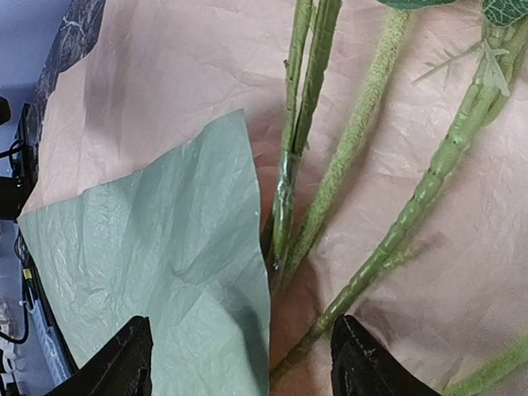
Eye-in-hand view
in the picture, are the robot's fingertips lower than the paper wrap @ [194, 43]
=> yes
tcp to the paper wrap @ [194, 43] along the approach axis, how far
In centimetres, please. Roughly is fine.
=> 13
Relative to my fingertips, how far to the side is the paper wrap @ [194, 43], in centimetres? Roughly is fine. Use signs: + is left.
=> +3
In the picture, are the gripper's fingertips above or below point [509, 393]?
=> above
